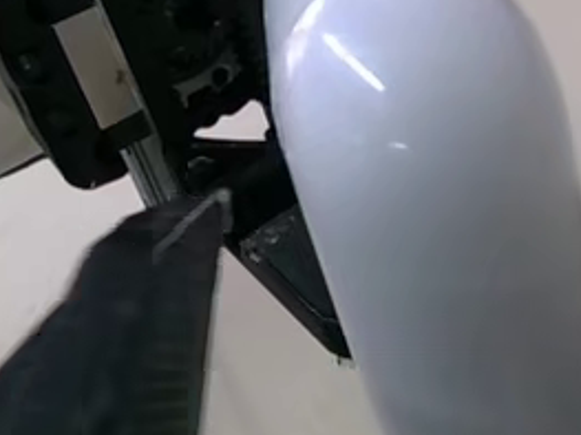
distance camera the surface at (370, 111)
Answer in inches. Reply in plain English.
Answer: The camera is separated from the surface at (370, 111) by 2.8 inches.
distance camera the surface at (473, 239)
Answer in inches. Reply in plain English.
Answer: The camera is separated from the surface at (473, 239) by 2.8 inches.
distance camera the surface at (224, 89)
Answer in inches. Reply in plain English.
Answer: The camera is separated from the surface at (224, 89) by 6.4 inches.
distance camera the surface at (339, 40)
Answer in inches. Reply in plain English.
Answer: The camera is separated from the surface at (339, 40) by 2.9 inches.
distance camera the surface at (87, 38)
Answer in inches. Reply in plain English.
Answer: The camera is separated from the surface at (87, 38) by 6.0 inches.
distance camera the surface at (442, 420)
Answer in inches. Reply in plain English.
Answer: The camera is separated from the surface at (442, 420) by 3.1 inches.
